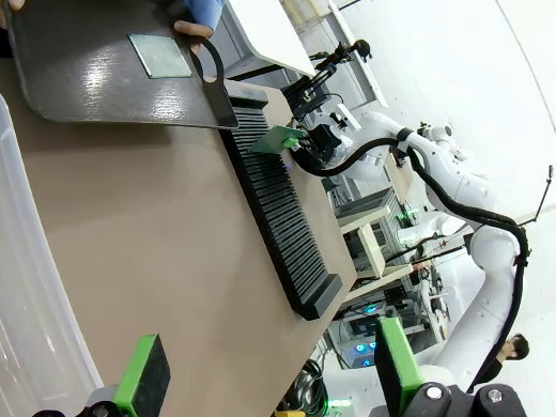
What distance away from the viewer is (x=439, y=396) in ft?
0.310

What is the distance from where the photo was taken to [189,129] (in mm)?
637

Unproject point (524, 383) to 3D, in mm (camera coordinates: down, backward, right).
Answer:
(1590, -2848, 2334)

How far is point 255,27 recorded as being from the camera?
1.188 metres

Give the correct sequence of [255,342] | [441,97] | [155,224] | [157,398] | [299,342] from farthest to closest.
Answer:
1. [441,97]
2. [299,342]
3. [255,342]
4. [155,224]
5. [157,398]

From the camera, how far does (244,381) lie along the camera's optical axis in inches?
21.03

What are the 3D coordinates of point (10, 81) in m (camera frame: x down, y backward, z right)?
(-0.148, -0.348, -0.299)

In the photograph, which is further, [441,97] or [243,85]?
[441,97]

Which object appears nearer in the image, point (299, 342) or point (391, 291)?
point (299, 342)

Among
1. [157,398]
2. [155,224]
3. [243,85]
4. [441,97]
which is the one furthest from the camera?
[441,97]

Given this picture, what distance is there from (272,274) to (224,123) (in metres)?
0.284

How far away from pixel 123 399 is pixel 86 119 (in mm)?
358

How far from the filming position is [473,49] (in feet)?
10.773

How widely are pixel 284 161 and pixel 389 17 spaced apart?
336.3 cm

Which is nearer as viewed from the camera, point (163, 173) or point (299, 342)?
point (163, 173)

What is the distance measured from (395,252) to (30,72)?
282.8cm

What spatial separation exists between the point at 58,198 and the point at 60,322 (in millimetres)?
178

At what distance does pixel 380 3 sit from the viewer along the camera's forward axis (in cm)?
351.2

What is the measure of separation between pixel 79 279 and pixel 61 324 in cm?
13.0

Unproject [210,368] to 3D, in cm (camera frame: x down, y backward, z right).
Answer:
(21.4, -48.4, -9.0)

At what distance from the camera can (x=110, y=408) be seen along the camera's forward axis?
3.57 inches

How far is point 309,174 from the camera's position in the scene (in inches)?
40.89

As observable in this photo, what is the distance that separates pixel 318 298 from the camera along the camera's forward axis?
0.756 m
